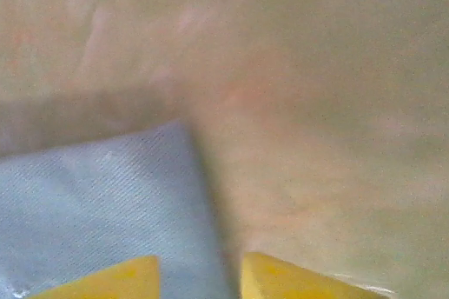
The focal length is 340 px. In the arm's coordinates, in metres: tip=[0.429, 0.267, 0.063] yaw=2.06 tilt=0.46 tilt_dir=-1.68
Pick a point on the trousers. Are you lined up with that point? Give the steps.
Trousers: pixel (45, 215)
Where the gripper would land: (244, 208)
Offset right in the image: about -0.088 m
Offset up in the image: about -0.008 m
Image right, in the arm's axes = (cos(yaw), sin(yaw)) = (cos(2.06), sin(2.06)) = (-0.470, 0.883)
Image up, in the arm's axes = (-sin(yaw), cos(yaw)) = (-0.883, -0.470)
Move = offset right * image right + offset up * image up = -0.088 * (-0.470, 0.883) + (-0.008) * (-0.883, -0.470) = (0.048, -0.074) m
Goal = tip + move = (0.429, 0.267) + (0.048, -0.074) = (0.477, 0.193) m
Length of the move = sqrt(0.048^2 + (-0.074)^2) = 0.088 m
Lined up (within 0.02 m)? 0.088 >= 0.02, so no
